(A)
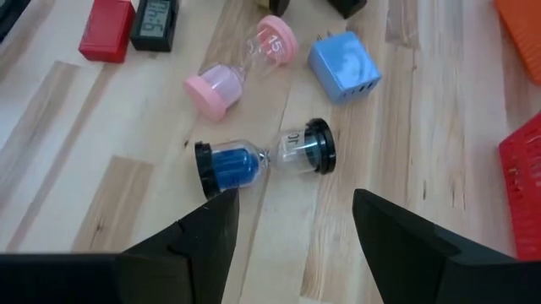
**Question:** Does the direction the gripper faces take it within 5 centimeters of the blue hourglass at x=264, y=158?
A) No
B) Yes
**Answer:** B) Yes

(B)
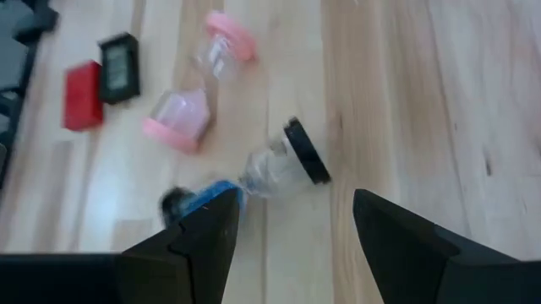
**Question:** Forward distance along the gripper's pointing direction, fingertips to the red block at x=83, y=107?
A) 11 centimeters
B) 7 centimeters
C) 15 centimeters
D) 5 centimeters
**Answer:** C) 15 centimeters

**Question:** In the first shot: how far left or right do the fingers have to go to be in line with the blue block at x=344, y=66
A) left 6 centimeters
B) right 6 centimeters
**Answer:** B) right 6 centimeters

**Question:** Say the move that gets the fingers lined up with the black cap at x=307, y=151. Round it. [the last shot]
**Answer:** right 1 centimeter and up 0 centimeters

